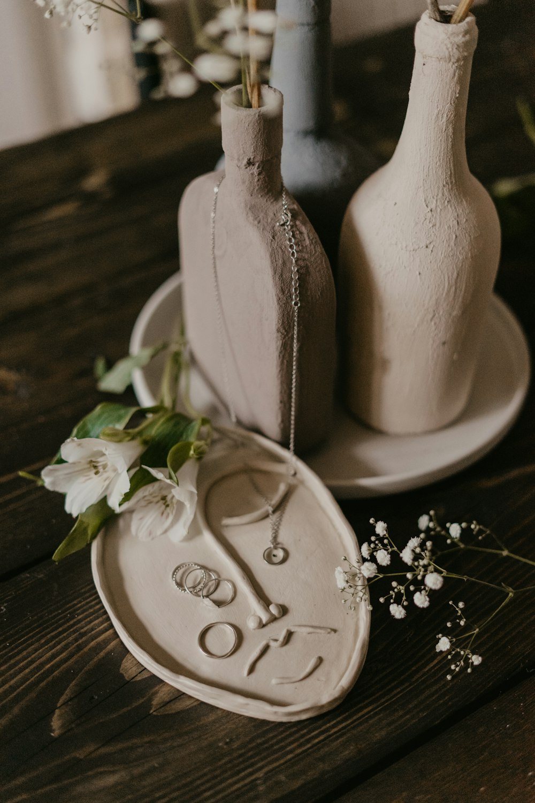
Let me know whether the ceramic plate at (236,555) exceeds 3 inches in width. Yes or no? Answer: yes
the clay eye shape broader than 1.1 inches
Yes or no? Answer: yes
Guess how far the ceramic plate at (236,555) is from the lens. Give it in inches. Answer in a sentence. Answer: I'd say 21.5 inches.
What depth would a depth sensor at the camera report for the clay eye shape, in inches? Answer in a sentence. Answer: That's 21.9 inches.
